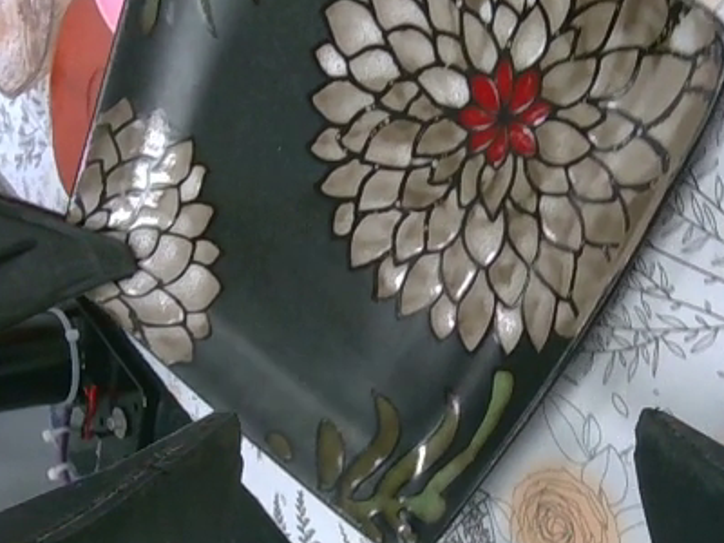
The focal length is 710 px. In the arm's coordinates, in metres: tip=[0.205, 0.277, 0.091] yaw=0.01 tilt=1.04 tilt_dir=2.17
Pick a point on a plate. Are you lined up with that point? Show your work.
Plate: pixel (400, 120)
Going straight down, the gripper lands at: (623, 387)
Error right in the picture ≈ -0.066 m
Error up in the picture ≈ 0.081 m
Picture right, in the arm's axes = (cos(yaw), sin(yaw)) = (cos(0.01), sin(0.01)) = (1.000, 0.010)
Picture up, in the arm's axes = (-sin(yaw), cos(yaw)) = (-0.010, 1.000)
Move = error right × picture right + error up × picture up = -0.066 × (1.000, 0.010) + 0.081 × (-0.010, 1.000) = (-0.067, 0.080) m
Goal = tip + move = (0.205, 0.277) + (-0.067, 0.080) = (0.138, 0.357) m
Length of the move = √((-0.067)² + 0.080²) = 0.104 m
Lined up (within 0.02 m)? 0.104 ≥ 0.02, so no
